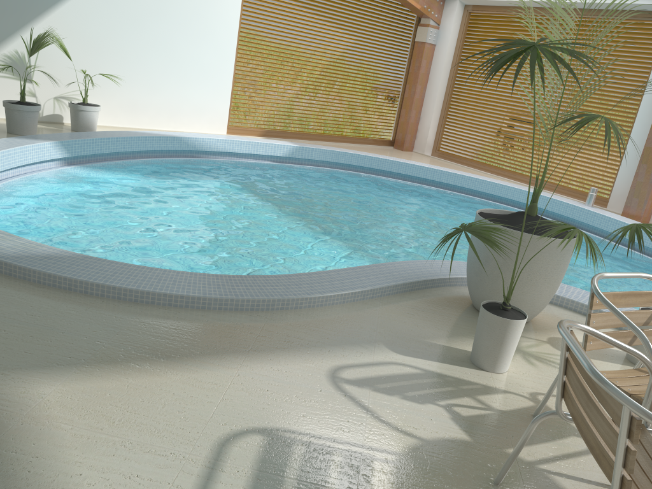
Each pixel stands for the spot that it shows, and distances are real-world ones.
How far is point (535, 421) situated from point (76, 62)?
7.89m

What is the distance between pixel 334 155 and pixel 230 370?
7.46 metres

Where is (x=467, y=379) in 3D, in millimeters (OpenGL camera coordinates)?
(726, -696, -2905)

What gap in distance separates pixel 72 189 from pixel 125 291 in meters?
3.35

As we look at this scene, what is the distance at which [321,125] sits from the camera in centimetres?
1700

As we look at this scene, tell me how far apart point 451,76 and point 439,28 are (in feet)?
3.24

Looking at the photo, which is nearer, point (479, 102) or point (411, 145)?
point (479, 102)

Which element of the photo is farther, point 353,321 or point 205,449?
point 353,321

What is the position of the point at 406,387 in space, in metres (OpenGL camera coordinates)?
(0.39, -0.69, -2.73)

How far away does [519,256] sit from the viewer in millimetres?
3485

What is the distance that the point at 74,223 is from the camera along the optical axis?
4936mm

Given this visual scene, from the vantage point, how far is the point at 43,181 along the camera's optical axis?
19.7 ft

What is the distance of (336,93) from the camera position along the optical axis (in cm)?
1671

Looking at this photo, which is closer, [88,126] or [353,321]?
[353,321]

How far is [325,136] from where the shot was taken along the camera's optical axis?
11165 mm

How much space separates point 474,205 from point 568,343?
7374 mm

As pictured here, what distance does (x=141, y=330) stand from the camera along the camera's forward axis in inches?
111

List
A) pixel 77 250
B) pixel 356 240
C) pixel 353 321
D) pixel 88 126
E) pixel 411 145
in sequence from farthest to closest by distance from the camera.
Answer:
pixel 411 145
pixel 88 126
pixel 356 240
pixel 77 250
pixel 353 321

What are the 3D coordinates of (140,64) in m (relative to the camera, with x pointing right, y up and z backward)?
(-2.77, 2.68, -8.43)

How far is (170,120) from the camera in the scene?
899 centimetres

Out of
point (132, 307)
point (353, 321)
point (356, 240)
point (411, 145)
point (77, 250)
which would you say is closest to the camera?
point (132, 307)

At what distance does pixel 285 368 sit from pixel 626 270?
17.7 ft

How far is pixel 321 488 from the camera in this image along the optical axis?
1979 mm
